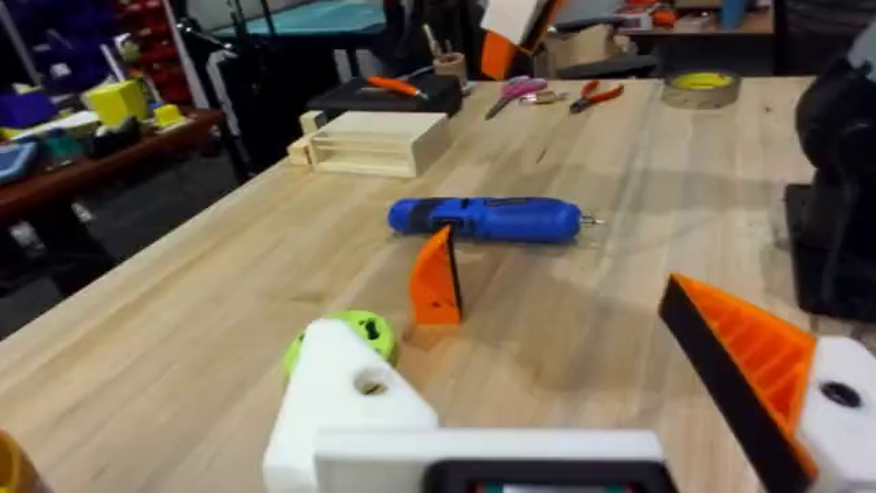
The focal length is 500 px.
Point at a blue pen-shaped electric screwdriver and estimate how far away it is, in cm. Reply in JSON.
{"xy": [539, 219], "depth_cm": 48.2}
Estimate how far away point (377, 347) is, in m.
0.392
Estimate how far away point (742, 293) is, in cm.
41.1
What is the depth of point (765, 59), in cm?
174.9
